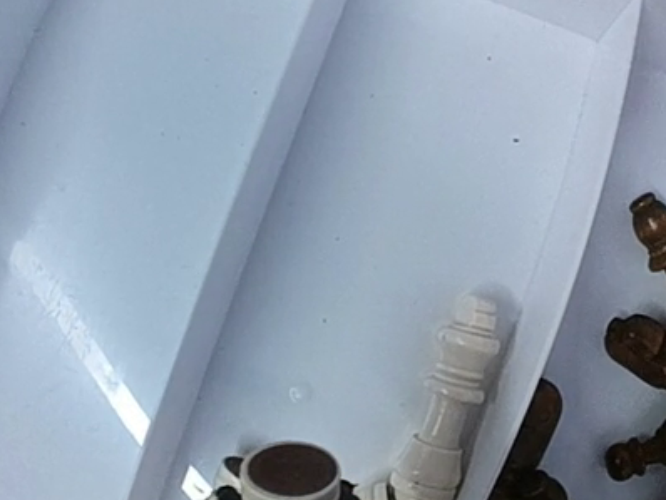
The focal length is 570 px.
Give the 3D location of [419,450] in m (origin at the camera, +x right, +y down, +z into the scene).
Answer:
(0.023, 0.053, 0.144)

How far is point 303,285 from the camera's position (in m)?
0.16

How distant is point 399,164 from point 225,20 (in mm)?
70

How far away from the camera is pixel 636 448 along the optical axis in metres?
0.14

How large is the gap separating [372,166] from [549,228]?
0.05m

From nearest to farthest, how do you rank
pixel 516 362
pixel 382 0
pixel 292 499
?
pixel 292 499
pixel 516 362
pixel 382 0

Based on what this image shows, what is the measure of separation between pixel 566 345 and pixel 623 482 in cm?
4.8

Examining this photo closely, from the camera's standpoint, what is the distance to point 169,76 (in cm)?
16.5

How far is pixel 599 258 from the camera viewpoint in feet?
0.50

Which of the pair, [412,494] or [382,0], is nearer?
[412,494]

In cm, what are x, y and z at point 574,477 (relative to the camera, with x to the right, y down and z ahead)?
(7.1, 6.6, 14.9)

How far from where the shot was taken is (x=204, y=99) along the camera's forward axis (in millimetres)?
164

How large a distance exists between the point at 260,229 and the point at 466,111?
0.07 m

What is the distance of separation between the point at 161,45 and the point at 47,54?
0.04m

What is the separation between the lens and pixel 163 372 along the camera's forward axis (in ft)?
0.53

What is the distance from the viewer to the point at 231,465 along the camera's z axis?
153 mm

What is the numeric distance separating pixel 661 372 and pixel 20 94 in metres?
0.21

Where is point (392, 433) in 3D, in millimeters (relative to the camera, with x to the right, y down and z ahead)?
(17, 51, 154)

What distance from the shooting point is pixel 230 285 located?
0.508ft

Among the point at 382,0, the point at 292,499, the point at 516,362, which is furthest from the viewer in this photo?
the point at 382,0

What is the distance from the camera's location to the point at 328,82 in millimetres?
162

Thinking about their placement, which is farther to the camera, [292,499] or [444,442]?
[444,442]

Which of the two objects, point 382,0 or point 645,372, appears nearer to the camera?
point 645,372
